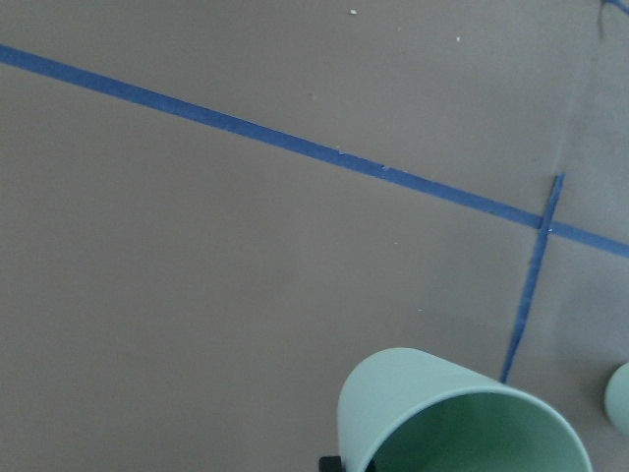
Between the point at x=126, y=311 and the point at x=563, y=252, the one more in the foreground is the point at x=126, y=311.
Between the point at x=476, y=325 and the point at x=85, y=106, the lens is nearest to the point at x=85, y=106.
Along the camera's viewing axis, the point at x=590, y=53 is 0.320 metres out.
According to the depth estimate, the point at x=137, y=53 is 0.259 metres from the camera.
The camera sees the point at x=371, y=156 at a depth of 0.289 metres.
